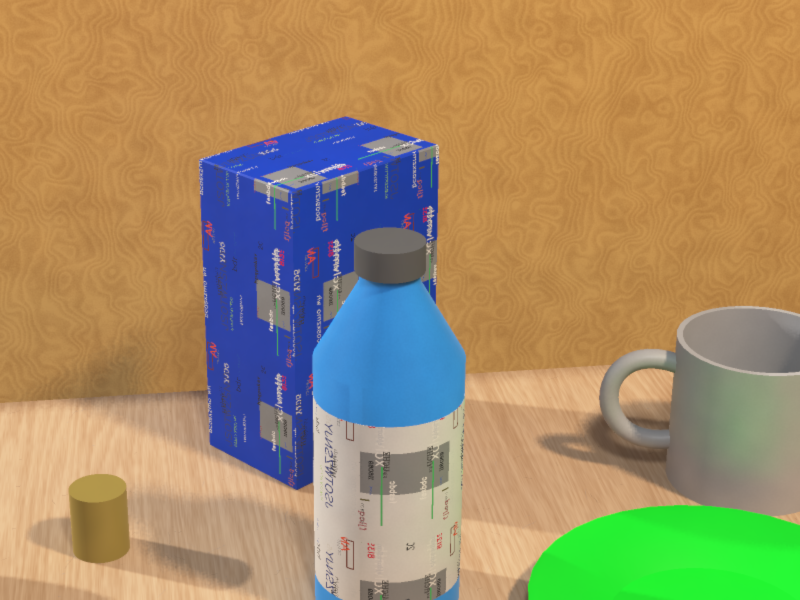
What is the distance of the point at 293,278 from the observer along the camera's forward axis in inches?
32.17

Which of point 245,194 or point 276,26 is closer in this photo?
point 245,194

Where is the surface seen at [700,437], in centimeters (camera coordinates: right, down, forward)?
(14.8, 6.8, 84.4)

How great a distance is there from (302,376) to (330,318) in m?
0.032

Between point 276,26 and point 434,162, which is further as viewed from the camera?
point 276,26

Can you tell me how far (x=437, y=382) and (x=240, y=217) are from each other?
0.568 ft

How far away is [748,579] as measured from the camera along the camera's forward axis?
0.787 m

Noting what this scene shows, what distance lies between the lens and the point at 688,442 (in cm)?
85.2

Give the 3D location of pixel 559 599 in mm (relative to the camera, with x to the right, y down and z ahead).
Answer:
(70, 132, 754)

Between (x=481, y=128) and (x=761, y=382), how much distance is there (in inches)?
12.65

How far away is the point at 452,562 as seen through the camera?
0.753 metres

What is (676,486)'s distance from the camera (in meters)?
0.869

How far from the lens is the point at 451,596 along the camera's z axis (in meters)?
0.760

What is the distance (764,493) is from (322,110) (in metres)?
0.377

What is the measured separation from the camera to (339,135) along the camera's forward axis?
878mm

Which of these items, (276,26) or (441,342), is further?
(276,26)

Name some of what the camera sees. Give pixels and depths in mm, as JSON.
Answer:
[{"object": "bottle", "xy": [388, 433], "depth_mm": 708}, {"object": "cylinder", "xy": [99, 518], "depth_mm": 791}]

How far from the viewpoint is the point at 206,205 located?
0.849 meters
